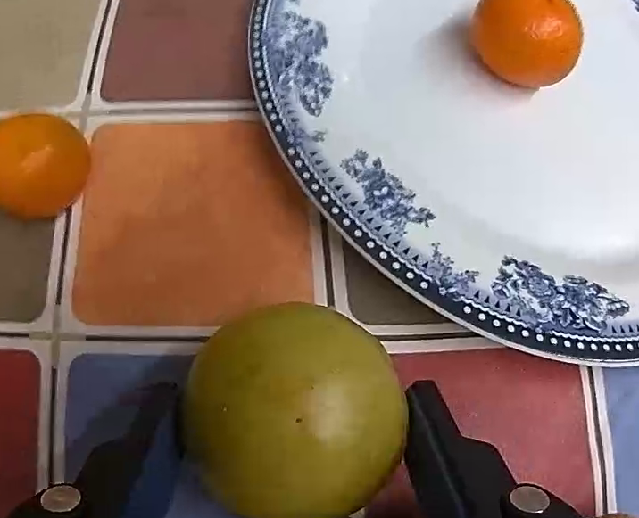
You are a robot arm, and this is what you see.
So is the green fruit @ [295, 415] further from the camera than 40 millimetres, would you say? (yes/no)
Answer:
Yes
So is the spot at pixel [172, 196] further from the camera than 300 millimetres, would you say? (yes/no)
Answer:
No
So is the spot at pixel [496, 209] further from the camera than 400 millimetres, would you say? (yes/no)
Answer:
No
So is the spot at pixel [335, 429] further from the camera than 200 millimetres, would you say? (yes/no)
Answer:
No
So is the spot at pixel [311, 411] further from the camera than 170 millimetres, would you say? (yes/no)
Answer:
No
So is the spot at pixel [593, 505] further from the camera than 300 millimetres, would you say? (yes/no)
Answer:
No
